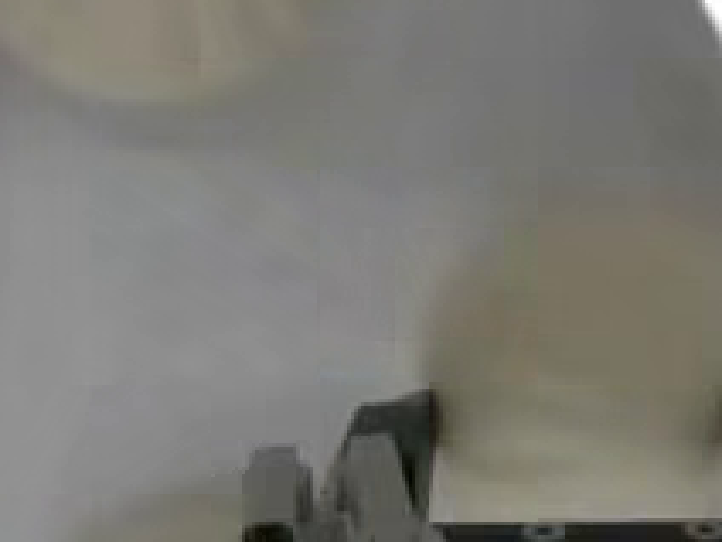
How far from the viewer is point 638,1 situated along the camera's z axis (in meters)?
0.251

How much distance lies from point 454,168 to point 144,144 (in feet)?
0.222

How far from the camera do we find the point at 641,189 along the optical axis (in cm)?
26.3

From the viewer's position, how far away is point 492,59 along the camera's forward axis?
255mm

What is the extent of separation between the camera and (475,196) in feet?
0.852

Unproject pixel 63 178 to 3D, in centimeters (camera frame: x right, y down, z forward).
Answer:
(-6.1, -2.0, 24.7)

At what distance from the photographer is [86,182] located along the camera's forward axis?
248 mm

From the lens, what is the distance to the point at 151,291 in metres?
0.255

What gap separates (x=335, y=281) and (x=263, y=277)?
0.052 feet

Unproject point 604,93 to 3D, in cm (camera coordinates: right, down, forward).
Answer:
(5.7, -4.2, 25.8)

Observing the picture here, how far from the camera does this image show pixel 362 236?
0.849 feet

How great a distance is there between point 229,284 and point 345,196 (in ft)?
0.104

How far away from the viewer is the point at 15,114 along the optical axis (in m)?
0.243

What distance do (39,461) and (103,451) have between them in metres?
0.013

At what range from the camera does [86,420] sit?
258mm

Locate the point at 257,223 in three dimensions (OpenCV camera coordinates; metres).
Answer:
(-0.022, -0.011, 0.255)
